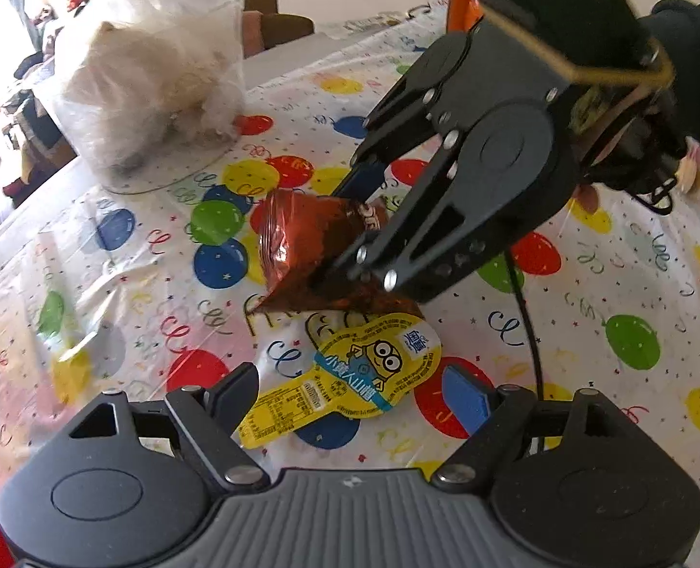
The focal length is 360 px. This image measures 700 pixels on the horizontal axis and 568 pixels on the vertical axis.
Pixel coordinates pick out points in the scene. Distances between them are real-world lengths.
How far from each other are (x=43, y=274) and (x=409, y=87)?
1.091 feet

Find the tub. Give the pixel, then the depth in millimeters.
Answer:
(152, 80), 219 millimeters

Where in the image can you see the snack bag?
[302,244]

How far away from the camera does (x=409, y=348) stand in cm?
19.6

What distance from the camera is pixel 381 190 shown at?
282mm

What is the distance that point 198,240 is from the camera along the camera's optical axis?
0.257 m

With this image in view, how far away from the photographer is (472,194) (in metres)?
0.112

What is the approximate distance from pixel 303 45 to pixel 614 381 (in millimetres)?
605

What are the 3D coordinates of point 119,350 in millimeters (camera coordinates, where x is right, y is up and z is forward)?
(-155, -45, 205)

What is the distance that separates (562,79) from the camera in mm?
87

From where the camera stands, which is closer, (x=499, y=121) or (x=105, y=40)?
(x=499, y=121)

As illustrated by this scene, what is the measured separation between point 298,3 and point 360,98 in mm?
816

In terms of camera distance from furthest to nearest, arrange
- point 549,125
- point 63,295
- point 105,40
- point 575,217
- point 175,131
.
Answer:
point 175,131, point 575,217, point 63,295, point 105,40, point 549,125

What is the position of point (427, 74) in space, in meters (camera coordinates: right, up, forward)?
(0.039, 0.105, 0.157)

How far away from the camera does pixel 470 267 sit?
0.121 metres

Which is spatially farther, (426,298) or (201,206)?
(201,206)

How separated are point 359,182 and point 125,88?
0.680 feet

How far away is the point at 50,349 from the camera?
0.202 m

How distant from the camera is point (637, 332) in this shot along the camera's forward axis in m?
0.202

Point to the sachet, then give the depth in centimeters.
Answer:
[355,375], 18.8 centimeters
